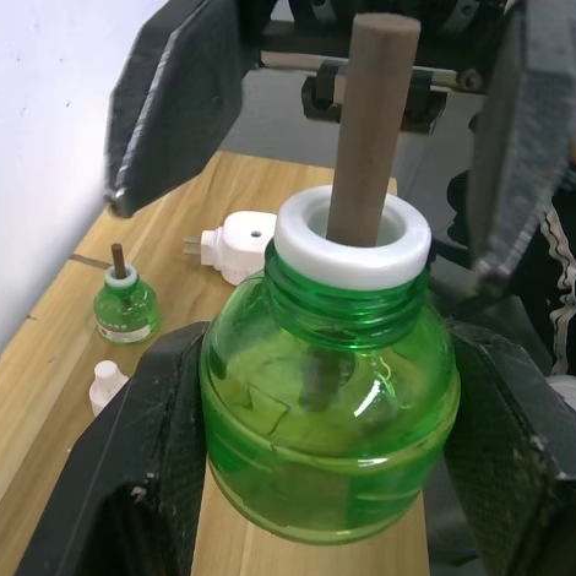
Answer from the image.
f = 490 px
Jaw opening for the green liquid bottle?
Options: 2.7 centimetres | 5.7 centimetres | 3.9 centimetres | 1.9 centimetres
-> 3.9 centimetres
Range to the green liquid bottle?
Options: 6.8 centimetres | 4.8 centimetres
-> 6.8 centimetres
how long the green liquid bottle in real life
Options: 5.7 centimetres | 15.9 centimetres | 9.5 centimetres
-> 5.7 centimetres
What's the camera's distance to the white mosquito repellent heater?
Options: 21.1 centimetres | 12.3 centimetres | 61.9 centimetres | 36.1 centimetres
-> 36.1 centimetres
